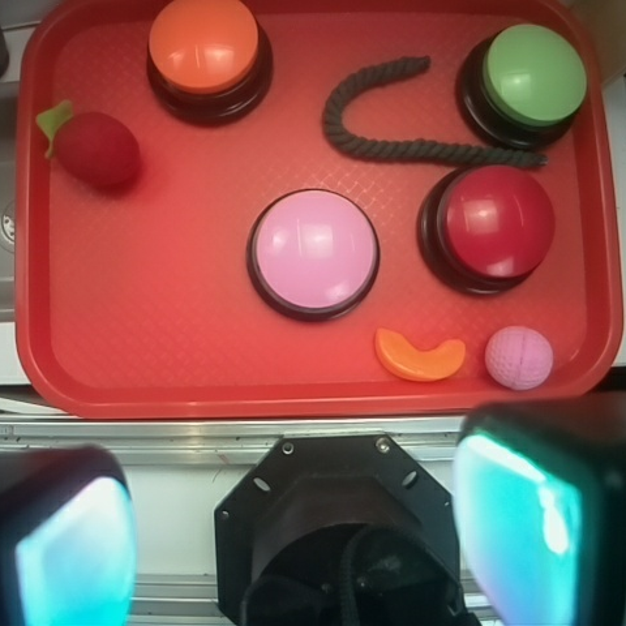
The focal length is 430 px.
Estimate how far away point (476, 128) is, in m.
0.293
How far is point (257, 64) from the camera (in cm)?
27.6
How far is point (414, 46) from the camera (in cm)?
30.1
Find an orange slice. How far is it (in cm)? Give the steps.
Pixel: (419, 357)
Edge pixels: (376, 351), (463, 364)
Span in the image = √((463 - 376)² + (364 - 351)²) = 88 px
Real span ≈ 5.9 cm
Depth = focal length × real span / span in the image = 430 × 5.9 / 88 = 28.8 cm
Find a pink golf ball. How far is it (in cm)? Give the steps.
Pixel: (518, 357)
Edge pixels: (485, 358), (553, 358)
Span in the image = 553 - 485 = 68 px
Real span ≈ 4.1 cm
Depth = focal length × real span / span in the image = 430 × 4.1 / 68 = 25.9 cm
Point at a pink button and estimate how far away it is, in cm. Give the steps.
Pixel: (313, 252)
Edge pixels: (313, 189), (313, 320)
Span in the image = 320 - 189 = 131 px
Real span ≈ 8.1 cm
Depth = focal length × real span / span in the image = 430 × 8.1 / 131 = 26.6 cm
